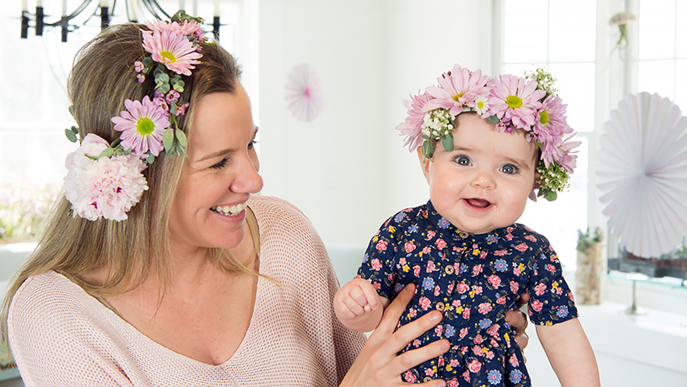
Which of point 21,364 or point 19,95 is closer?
point 21,364

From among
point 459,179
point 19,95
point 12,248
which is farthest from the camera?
point 19,95

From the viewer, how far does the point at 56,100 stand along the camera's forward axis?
4.48m

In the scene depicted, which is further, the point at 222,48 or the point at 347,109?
the point at 347,109

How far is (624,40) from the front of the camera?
10.5ft

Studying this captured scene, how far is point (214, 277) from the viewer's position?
1.44m

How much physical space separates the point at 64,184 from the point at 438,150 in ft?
2.79

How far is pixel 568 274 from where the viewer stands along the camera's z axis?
3660mm

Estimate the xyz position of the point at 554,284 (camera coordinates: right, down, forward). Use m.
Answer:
(0.48, 0.21, 1.25)

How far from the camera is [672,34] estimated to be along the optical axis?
2.97m

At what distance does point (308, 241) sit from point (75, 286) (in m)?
0.58

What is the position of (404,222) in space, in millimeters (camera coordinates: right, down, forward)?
(148, 70, 1325)

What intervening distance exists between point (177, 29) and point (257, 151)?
3.23 m

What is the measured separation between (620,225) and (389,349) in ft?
7.60

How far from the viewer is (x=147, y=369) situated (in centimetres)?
120

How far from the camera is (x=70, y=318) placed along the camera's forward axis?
46.2 inches

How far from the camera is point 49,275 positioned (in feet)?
4.13

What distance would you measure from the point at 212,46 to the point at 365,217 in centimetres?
366

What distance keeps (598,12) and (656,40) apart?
45cm

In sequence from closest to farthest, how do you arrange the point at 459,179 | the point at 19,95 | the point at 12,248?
1. the point at 459,179
2. the point at 12,248
3. the point at 19,95

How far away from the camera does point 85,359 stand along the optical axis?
115cm

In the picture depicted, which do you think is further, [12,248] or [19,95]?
[19,95]

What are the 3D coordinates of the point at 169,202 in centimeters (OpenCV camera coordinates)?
(-39, 2, 122)
